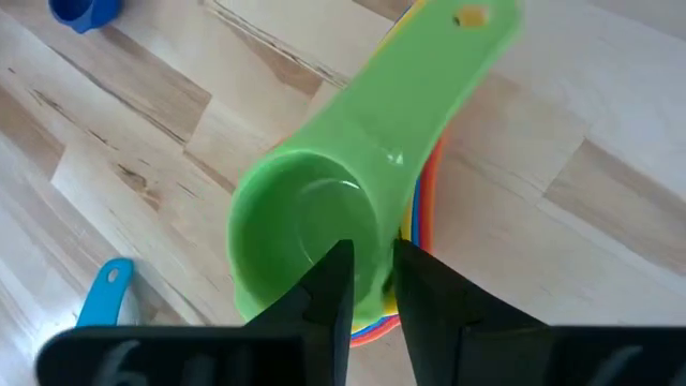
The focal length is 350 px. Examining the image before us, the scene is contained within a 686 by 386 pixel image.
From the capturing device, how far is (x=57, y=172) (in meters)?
0.272

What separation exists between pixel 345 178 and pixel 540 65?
10.8 cm

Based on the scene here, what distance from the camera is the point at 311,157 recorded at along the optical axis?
12.3 cm

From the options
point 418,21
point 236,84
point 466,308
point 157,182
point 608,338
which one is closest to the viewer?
point 608,338

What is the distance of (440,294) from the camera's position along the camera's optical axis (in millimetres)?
70

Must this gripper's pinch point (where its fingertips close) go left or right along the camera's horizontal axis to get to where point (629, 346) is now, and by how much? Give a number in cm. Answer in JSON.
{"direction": "right", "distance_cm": 2.0}

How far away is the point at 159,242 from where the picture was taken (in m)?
0.235

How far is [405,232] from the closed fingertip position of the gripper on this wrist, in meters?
0.014

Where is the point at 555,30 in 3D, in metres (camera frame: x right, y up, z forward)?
(0.096, 0.075, 0.156)

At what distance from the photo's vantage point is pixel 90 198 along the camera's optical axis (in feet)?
0.849

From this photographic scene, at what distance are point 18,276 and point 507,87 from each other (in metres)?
0.388

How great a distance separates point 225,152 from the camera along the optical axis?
217mm

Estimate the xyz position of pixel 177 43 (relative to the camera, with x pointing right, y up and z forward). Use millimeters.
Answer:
(-113, 103, 232)

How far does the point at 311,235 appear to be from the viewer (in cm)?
14.5

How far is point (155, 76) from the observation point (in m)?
0.239

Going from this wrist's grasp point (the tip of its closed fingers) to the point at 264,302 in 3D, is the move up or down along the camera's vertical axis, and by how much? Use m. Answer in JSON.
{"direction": "down", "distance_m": 0.020}

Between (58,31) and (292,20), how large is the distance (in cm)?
21.3

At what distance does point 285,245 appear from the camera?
14.4cm

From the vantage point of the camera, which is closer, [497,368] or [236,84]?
[497,368]

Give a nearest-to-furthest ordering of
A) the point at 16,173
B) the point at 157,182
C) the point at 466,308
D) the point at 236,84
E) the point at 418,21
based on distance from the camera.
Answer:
the point at 466,308
the point at 418,21
the point at 236,84
the point at 157,182
the point at 16,173

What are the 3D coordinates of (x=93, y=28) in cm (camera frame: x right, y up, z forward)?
(-17.3, 11.6, 23.7)

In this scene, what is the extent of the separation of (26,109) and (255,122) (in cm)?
22.7

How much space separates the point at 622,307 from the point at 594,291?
1.2 cm

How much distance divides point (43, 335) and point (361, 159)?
31.8cm

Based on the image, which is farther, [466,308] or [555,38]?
[555,38]

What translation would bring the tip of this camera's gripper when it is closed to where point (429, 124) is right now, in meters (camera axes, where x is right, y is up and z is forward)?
(0.018, 0.043, 0.007)
